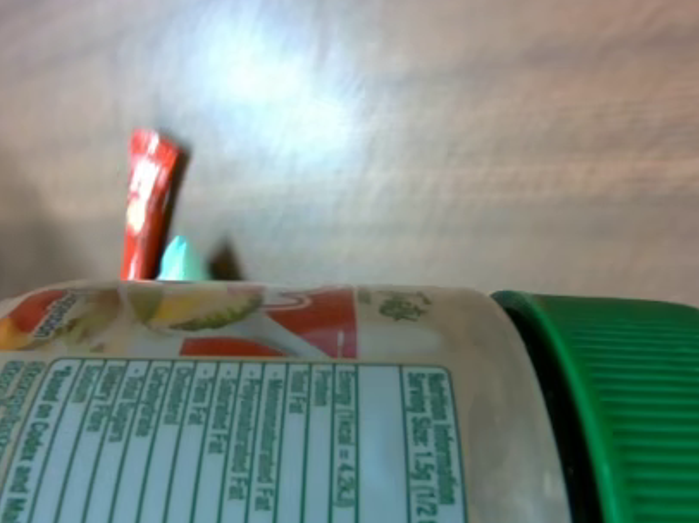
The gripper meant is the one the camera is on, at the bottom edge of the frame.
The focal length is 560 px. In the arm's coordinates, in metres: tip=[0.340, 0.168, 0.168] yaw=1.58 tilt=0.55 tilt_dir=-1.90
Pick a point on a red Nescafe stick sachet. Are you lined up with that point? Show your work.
Red Nescafe stick sachet: pixel (155, 153)
Spot straight below the gripper: (537, 287)
Error right in the picture ≈ -0.221 m
Error up in the picture ≈ 0.055 m
Picture right, in the arm's axes = (cos(yaw), sin(yaw)) = (cos(1.58), sin(1.58)) = (-0.009, 1.000)
Picture up, in the arm's axes = (-sin(yaw), cos(yaw)) = (-1.000, -0.009)
Move = error right × picture right + error up × picture up = -0.221 × (-0.009, 1.000) + 0.055 × (-1.000, -0.009) = (-0.053, -0.221) m
New position = tip + move = (0.340, 0.168) + (-0.053, -0.221) = (0.287, -0.053) m
Distance to move = √((-0.053)² + (-0.221)²) = 0.227 m
Lined up (within 0.02 m)? 0.227 ≥ 0.02, so no
